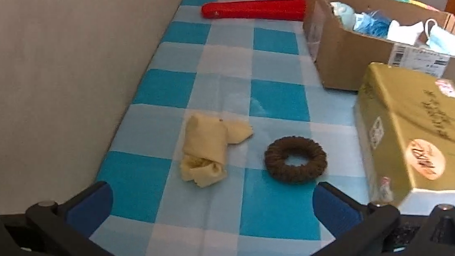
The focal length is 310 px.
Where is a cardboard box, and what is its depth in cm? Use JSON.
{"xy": [341, 52], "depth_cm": 26.3}
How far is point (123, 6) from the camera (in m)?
0.24
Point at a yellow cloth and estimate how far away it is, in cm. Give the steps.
Location: (208, 134)
Edge pixels: (210, 185), (221, 119)
Apparent size = sqrt((221 - 210)^2 + (185 - 119)^2) = 67 px
True size ≈ 4.6 cm
Distance from the camera = focal length * true size / apparent size = 310 * 4.6 / 67 = 21.3 cm
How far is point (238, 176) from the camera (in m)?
0.22
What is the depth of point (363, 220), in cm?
8.3
